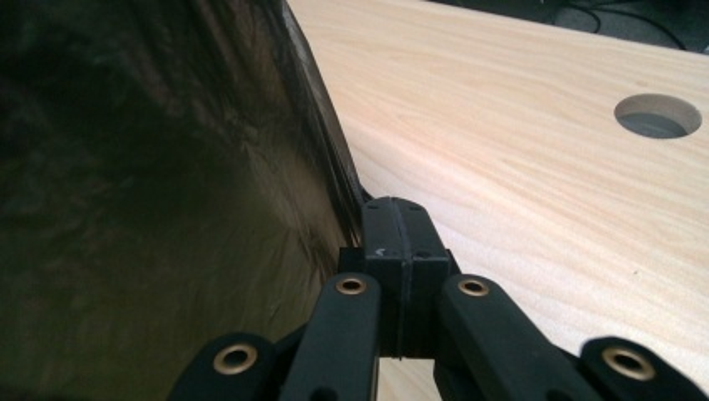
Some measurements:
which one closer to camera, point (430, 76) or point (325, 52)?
point (430, 76)
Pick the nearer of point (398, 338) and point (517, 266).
point (398, 338)
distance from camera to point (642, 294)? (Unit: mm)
roughly 185 millimetres
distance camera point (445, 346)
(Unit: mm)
roughly 70 millimetres
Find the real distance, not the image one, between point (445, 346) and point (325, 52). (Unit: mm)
roughly 401 millimetres
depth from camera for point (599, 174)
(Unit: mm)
roughly 236 millimetres
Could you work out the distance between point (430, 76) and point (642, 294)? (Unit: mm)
roughly 241 millimetres
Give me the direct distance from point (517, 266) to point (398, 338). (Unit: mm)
roughly 153 millimetres
